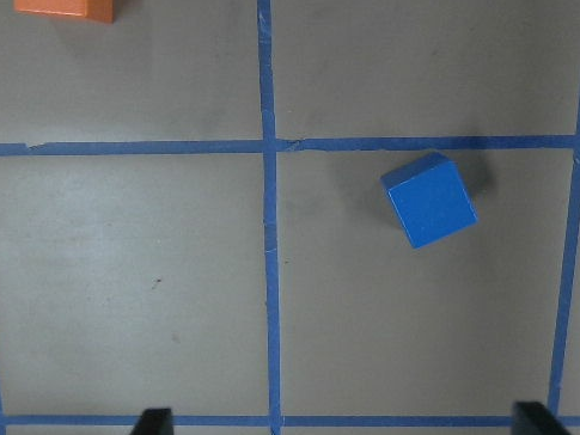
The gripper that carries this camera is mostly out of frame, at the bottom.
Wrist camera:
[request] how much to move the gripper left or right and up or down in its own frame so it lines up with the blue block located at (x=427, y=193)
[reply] right 77mm and up 49mm
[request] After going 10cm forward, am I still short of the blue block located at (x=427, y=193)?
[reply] yes
